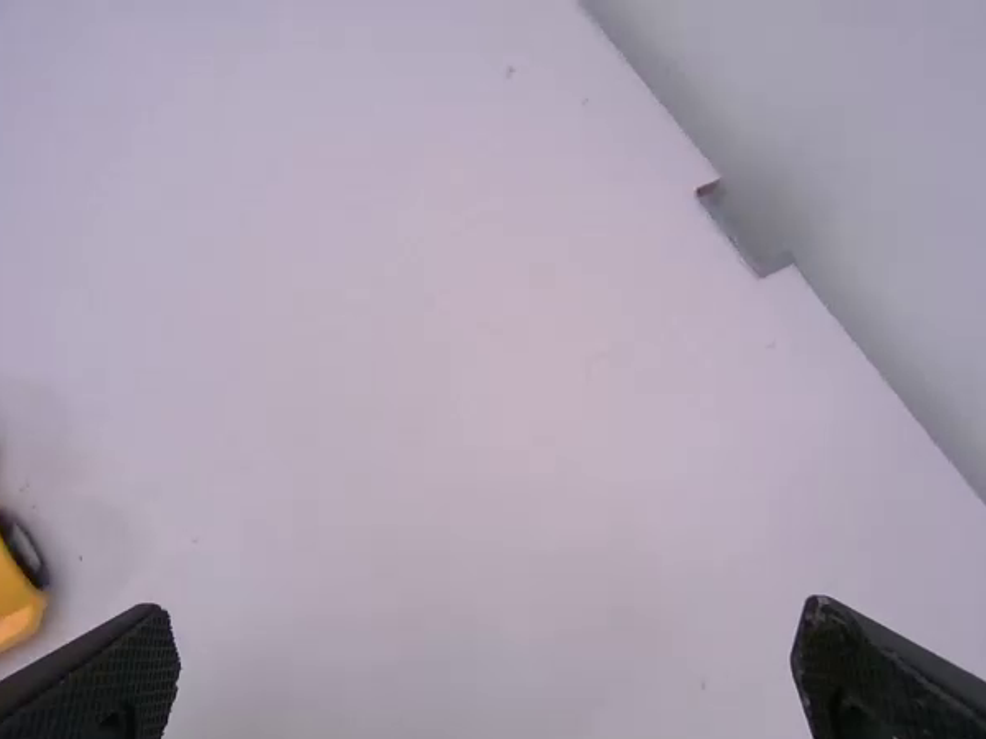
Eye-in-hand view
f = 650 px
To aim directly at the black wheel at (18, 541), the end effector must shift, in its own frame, down.
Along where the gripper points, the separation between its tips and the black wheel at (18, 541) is 8 centimeters.
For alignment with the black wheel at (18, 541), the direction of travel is left.
